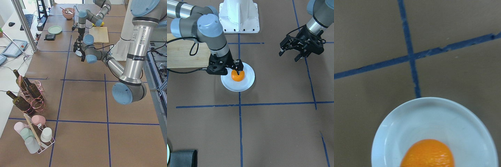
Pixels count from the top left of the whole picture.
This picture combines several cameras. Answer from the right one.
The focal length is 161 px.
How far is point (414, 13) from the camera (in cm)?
26.1
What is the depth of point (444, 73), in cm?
25.0
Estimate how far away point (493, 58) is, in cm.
23.6
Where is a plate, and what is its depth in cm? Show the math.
Position in the image: (432, 118)
Opposite edges: (376, 132), (488, 132)
Size in the image = 488 - 376 = 112 px
Actual size ~ 16.9 cm
Distance from the camera = focal length * actual size / size in the image = 161 * 16.9 / 112 = 24.3 cm
